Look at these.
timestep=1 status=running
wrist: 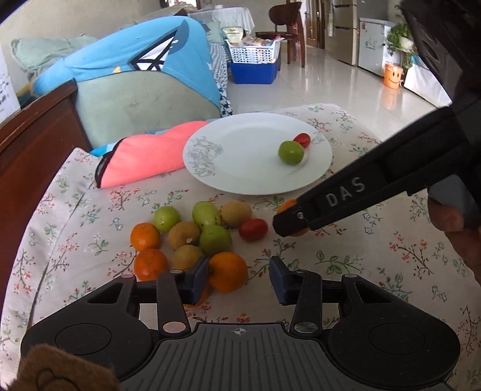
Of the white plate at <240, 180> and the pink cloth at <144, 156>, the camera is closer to the white plate.
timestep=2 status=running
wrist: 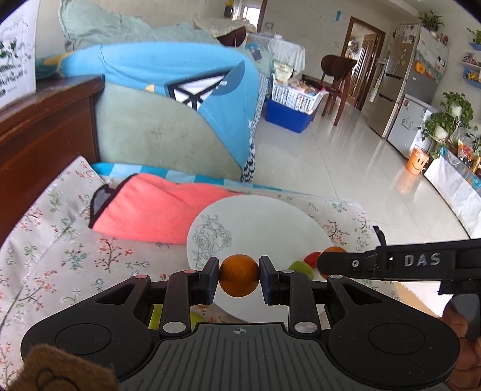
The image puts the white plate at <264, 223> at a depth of 33.0 cm.
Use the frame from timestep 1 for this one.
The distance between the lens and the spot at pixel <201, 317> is 16.4 cm.
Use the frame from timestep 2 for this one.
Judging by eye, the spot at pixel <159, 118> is 36.5 cm from the camera.
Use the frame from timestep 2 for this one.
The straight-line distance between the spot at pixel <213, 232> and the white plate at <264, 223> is 8.3 cm.
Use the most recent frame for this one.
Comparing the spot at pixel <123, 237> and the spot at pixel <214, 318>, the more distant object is the spot at pixel <123, 237>.
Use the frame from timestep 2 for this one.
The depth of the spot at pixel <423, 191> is 154.0 cm.
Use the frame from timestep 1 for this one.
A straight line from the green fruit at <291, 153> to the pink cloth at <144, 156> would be 20.9 cm long.
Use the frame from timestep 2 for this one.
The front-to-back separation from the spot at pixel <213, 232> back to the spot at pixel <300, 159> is 104.9 cm.
